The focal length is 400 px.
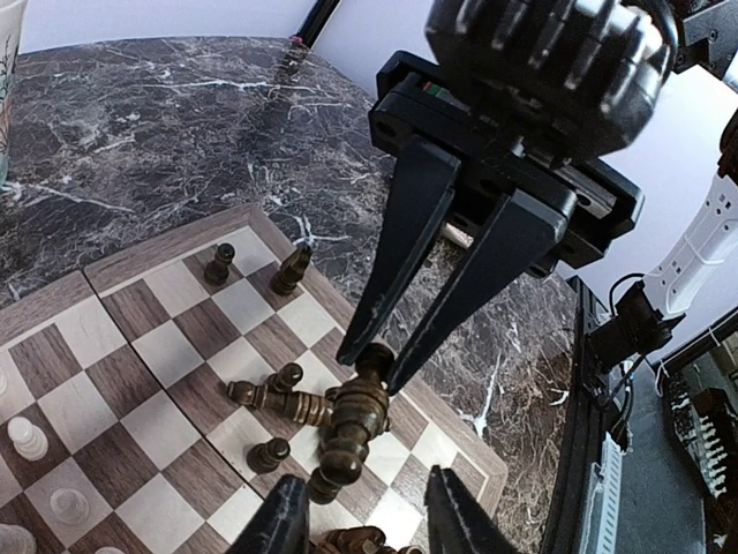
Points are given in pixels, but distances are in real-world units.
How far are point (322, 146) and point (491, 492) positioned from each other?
1.302 feet

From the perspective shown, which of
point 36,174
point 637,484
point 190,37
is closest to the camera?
point 36,174

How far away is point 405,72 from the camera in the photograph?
12.3 cm

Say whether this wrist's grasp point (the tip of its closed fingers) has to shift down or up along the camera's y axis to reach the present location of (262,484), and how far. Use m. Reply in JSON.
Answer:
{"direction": "down", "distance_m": 0.047}

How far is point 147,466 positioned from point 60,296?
100 millimetres

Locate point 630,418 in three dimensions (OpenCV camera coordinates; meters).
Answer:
(0.407, 0.210, 0.473)

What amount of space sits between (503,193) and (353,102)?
0.540m

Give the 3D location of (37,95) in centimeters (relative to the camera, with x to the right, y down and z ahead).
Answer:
(-30.0, -17.1, 25.6)

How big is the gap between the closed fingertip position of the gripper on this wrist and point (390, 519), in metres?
0.132

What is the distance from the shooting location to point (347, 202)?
1.333 feet

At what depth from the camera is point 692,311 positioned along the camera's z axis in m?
0.585

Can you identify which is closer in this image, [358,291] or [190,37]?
[358,291]

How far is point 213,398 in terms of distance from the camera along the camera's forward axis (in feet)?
0.615

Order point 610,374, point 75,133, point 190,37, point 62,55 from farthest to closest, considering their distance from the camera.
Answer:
1. point 610,374
2. point 190,37
3. point 62,55
4. point 75,133

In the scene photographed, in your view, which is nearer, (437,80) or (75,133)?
(437,80)

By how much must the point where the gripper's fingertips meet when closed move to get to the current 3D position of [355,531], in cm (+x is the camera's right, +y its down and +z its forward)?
(-0.4, 6.3, 6.6)

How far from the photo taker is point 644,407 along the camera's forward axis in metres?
0.524

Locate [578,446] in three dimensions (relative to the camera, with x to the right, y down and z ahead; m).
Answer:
(0.243, 0.186, 0.367)

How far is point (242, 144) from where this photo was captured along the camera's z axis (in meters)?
0.372

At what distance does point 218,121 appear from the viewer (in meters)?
0.373

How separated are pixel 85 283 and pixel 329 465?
17.2cm

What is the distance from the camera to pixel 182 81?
38.5 cm

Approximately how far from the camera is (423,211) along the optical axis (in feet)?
0.388

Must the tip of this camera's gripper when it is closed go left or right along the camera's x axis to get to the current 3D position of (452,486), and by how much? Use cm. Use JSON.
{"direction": "right", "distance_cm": 1.9}

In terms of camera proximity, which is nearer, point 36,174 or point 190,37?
point 36,174

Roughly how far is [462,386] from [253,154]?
11.64 inches

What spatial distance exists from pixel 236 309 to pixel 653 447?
63.8 centimetres
